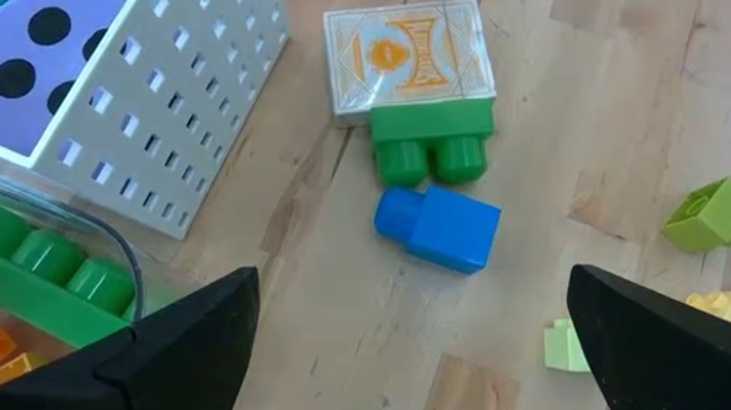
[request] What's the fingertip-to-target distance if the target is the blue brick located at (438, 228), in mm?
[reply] About 121 millimeters.
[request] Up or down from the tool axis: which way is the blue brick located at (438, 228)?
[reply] Down.
